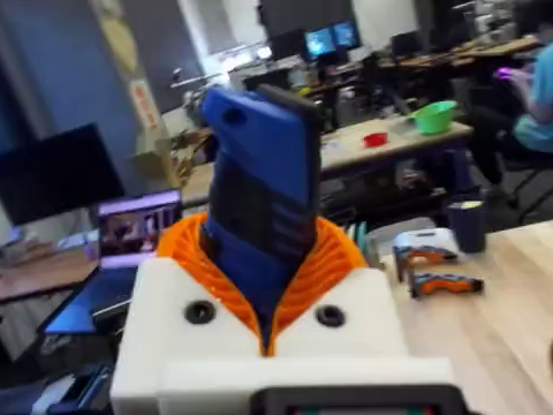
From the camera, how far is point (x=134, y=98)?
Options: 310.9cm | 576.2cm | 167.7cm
310.9cm
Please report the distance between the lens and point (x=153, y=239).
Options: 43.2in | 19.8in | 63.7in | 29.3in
43.2in
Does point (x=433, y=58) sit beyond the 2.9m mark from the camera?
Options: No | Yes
Yes
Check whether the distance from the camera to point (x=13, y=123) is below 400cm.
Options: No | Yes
Yes
